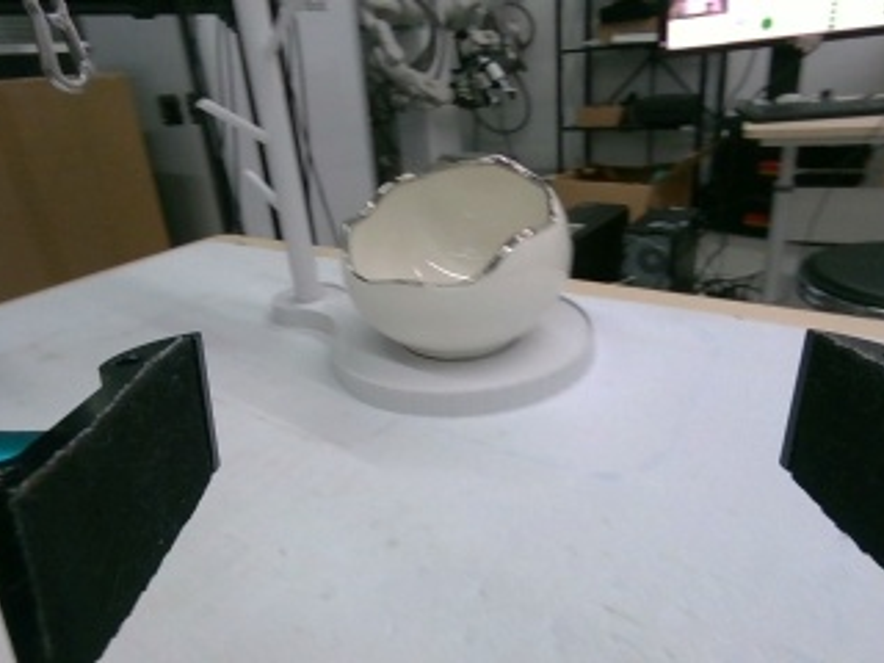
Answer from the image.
Depth reading at the bowl at pixel (459, 241)? (Unit: cm) Answer in JSON.
Answer:
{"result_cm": 39.9}
Can the hand, opened 6 centimetres, get around the bowl at pixel (459, 241)? Answer in JSON.
Answer:
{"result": false}
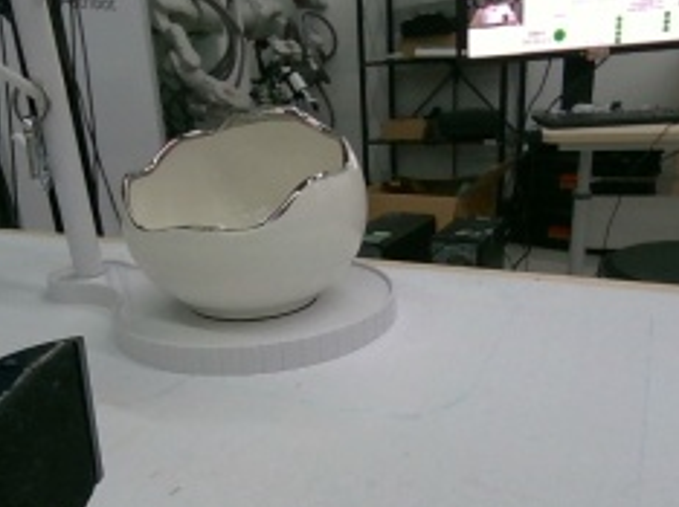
Depth reading at the bowl at pixel (245, 201)? (Unit: cm) Answer in JSON.
Answer:
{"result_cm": 39.5}
